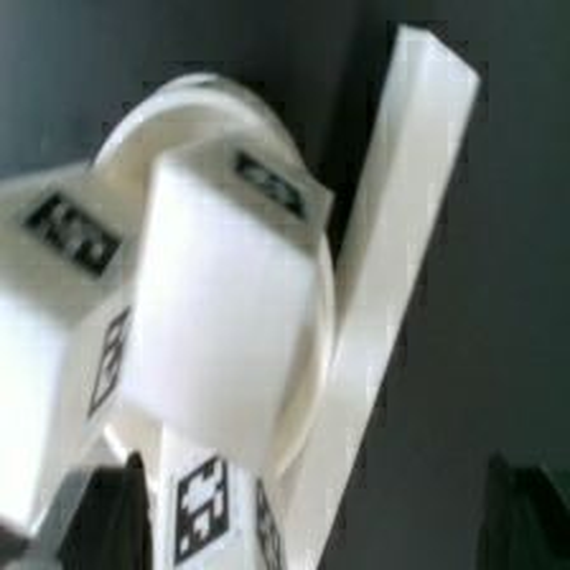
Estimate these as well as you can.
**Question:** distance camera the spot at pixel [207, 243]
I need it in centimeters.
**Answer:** 8.6 centimeters

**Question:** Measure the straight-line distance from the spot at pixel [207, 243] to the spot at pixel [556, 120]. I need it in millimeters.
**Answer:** 167 millimeters

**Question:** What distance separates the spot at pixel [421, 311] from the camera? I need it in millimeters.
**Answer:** 193 millimeters

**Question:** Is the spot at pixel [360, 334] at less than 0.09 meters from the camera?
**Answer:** Nope

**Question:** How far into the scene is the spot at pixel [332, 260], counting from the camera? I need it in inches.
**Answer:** 7.3 inches

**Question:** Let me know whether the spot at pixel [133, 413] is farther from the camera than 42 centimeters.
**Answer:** Nope

